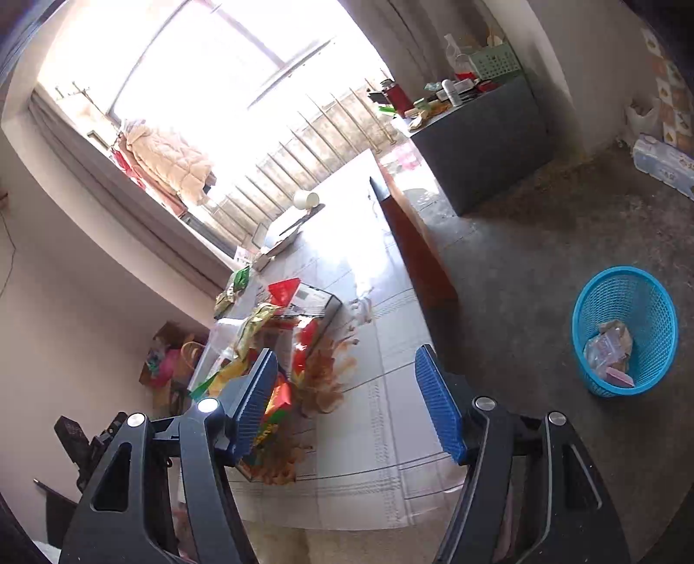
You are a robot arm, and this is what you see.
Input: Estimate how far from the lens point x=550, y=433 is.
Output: 54 millimetres
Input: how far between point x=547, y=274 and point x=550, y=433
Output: 801 millimetres
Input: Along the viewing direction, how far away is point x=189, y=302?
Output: 1353 millimetres
